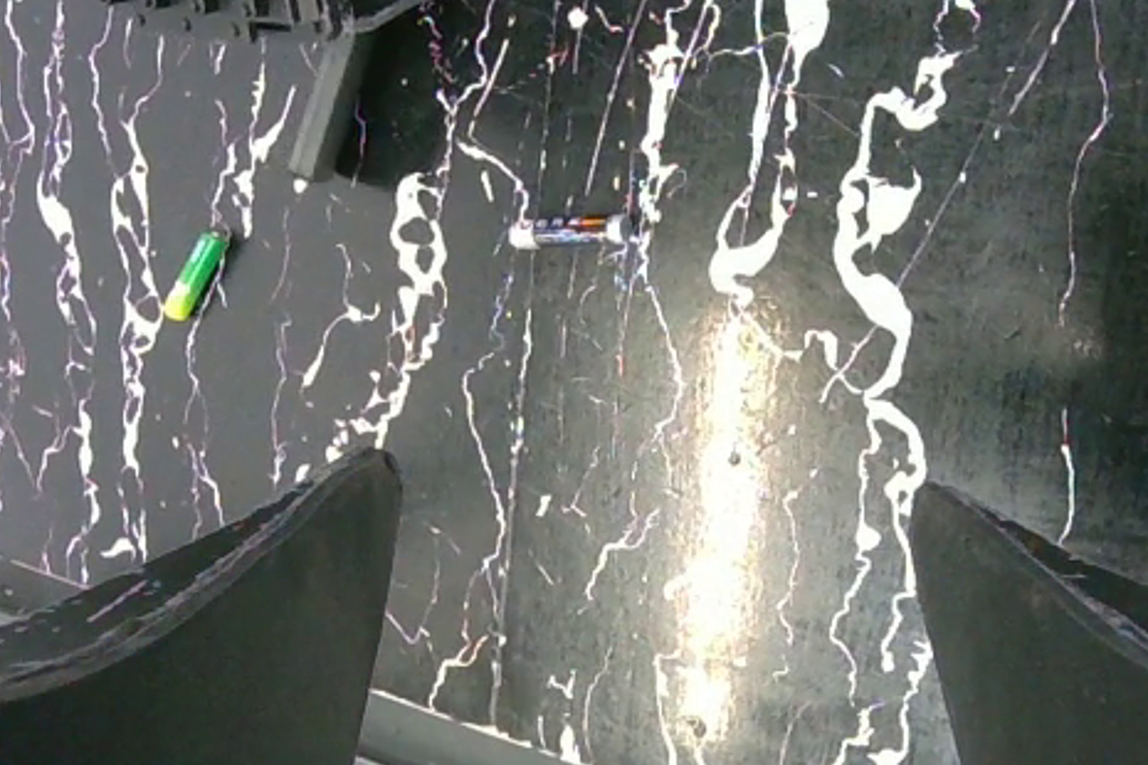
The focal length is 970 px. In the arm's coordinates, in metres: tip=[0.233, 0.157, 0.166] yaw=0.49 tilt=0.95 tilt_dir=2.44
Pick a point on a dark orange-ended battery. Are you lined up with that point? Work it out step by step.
Dark orange-ended battery: at (571, 230)
Going straight down, the gripper lands at: (896, 448)
Offset right in the image ≈ -0.102 m
Offset up in the image ≈ 0.069 m
Image right, in the arm's axes = (cos(yaw), sin(yaw)) = (cos(0.49), sin(0.49)) = (0.882, 0.471)
Image up, in the arm's axes = (-sin(yaw), cos(yaw)) = (-0.471, 0.882)
Move = offset right × image right + offset up × image up = -0.102 × (0.882, 0.471) + 0.069 × (-0.471, 0.882) = (-0.122, 0.013) m
Target = tip + move = (0.233, 0.157) + (-0.122, 0.013) = (0.111, 0.170) m
Length of the move = √((-0.122)² + 0.013²) = 0.123 m
Lined up (within 0.02 m)? 0.123 ≥ 0.02, so no
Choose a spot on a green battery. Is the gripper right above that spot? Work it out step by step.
Green battery: at (196, 272)
Going straight down, the gripper lands at: (896, 448)
Offset right in the image ≈ -0.283 m
Offset up in the image ≈ 0.066 m
Image right, in the arm's axes = (cos(yaw), sin(yaw)) = (cos(0.49), sin(0.49)) = (0.882, 0.471)
Image up, in the arm's axes = (-sin(yaw), cos(yaw)) = (-0.471, 0.882)
Move = offset right × image right + offset up × image up = -0.283 × (0.882, 0.471) + 0.066 × (-0.471, 0.882) = (-0.281, -0.075) m
Target = tip + move = (0.233, 0.157) + (-0.281, -0.075) = (-0.048, 0.082) m
Length of the move = √((-0.281)² + (-0.075)²) = 0.291 m
Lined up (within 0.02 m)? 0.291 ≥ 0.02, so no
